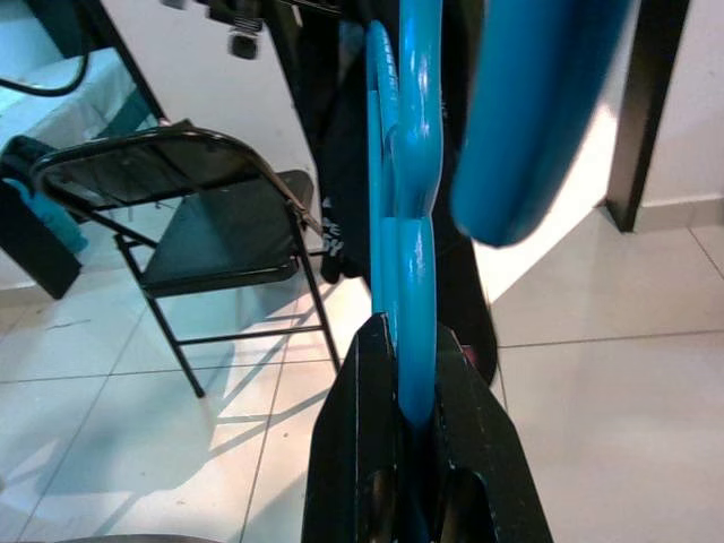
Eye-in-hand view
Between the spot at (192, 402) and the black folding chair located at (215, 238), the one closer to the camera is the black folding chair located at (215, 238).
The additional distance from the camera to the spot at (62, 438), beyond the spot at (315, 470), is 44 inches.
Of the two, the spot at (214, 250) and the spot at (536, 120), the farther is the spot at (214, 250).
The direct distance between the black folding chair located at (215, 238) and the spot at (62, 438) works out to 28 inches.
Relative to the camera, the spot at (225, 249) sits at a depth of 38 inches.
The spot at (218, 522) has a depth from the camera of 37 inches.
